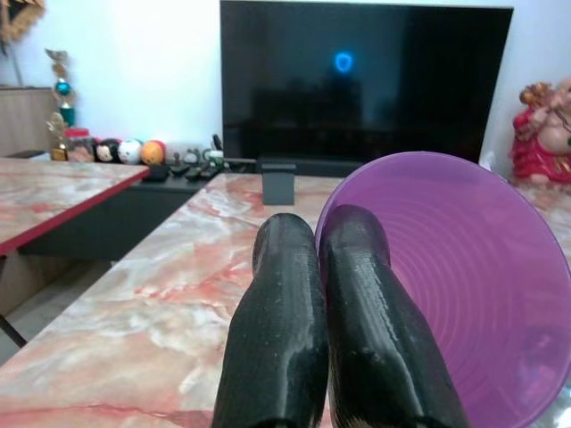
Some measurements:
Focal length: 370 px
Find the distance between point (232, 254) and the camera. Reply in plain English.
Roughly 21.2 in.
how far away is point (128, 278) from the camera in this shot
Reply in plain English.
About 18.4 in from the camera.
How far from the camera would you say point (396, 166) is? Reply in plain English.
Close to 4.4 in.
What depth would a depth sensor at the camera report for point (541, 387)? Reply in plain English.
Close to 3.6 in.
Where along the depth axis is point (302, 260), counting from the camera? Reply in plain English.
I'd estimate 3.0 in.
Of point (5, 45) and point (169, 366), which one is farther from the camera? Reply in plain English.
The more distant is point (5, 45).
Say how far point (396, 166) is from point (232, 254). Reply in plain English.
I'd say 17.6 in.
